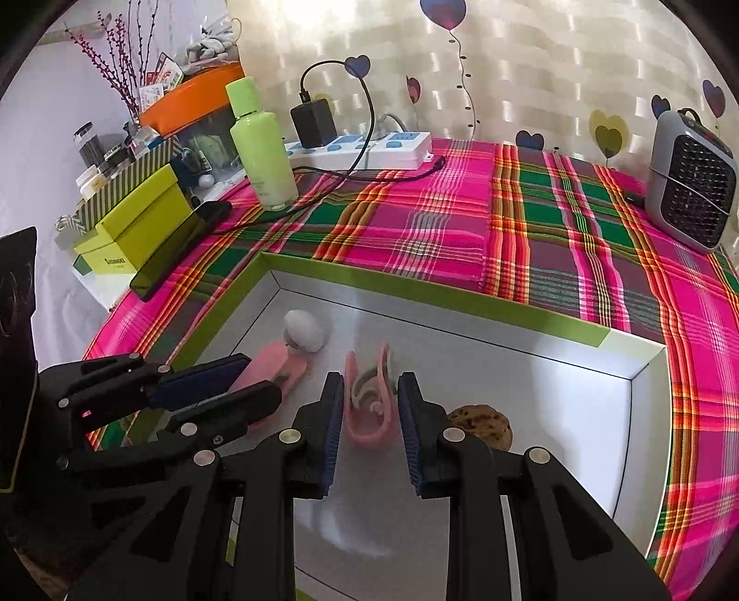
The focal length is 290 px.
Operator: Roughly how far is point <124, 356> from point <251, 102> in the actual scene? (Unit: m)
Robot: The distance of point <124, 356> from point <251, 102> is about 0.246 metres.
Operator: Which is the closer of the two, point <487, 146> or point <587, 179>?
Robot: Comparing how far point <487, 146> and point <587, 179> are from the camera, the nearer is point <587, 179>.
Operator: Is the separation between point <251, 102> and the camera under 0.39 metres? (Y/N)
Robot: Y
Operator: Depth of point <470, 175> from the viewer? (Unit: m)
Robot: The estimated depth of point <470, 175> from the camera is 0.263 metres.
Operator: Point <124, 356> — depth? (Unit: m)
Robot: The distance from the camera to point <124, 356> is 0.113 metres.
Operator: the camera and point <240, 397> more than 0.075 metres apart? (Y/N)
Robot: Y
